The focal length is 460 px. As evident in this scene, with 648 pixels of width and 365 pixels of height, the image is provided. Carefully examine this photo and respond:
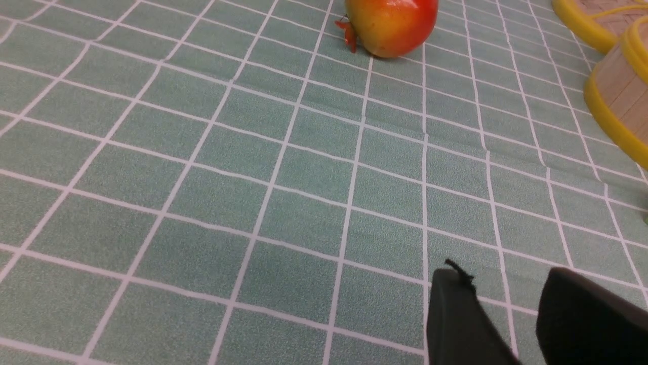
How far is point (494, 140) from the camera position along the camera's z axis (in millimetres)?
353

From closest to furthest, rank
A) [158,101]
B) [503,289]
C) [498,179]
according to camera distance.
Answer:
1. [503,289]
2. [158,101]
3. [498,179]

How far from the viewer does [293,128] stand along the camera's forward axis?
301 millimetres

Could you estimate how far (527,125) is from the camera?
381mm

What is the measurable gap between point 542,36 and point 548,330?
1.622ft

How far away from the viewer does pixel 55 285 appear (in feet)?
0.637

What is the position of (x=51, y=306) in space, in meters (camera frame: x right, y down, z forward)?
(-0.113, 0.048, 0.188)

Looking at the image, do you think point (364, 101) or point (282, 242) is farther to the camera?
point (364, 101)

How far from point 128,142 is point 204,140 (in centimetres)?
4.2

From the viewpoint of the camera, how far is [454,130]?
350mm

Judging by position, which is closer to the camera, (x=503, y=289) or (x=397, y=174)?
(x=503, y=289)

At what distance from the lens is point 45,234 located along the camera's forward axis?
0.207m

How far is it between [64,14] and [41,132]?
117 millimetres

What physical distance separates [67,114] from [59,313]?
0.121 m

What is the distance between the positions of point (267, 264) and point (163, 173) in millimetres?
77

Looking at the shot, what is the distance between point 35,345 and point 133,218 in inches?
2.71

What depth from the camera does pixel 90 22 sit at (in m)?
0.317

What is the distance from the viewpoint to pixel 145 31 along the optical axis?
0.329 metres

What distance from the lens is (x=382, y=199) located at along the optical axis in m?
0.278

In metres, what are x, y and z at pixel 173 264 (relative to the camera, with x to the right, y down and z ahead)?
(-0.072, 0.036, 0.214)

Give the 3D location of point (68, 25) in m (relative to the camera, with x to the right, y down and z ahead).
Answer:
(-0.174, -0.109, 0.308)

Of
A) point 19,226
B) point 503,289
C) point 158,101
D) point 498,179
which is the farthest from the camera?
point 498,179
